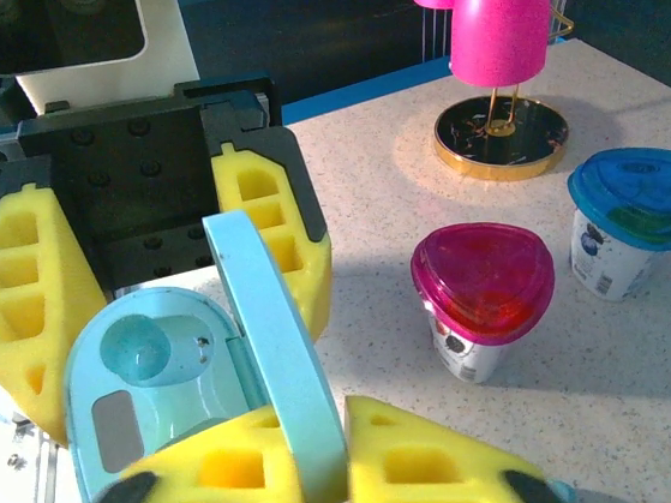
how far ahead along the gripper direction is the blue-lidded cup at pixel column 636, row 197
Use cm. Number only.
26.5
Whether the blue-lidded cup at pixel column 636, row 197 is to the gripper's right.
yes
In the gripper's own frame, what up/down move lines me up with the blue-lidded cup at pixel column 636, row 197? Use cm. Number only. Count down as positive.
4.9
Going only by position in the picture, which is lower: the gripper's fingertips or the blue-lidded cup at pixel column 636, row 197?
the gripper's fingertips
